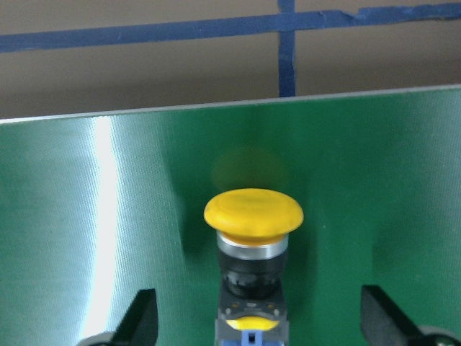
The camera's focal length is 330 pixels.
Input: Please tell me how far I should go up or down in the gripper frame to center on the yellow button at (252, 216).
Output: Up by 4.4 cm.
